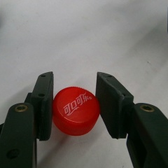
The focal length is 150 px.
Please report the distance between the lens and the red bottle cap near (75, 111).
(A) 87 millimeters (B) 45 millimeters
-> (A)
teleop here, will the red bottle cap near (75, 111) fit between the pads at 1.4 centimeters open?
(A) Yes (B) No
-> (B)
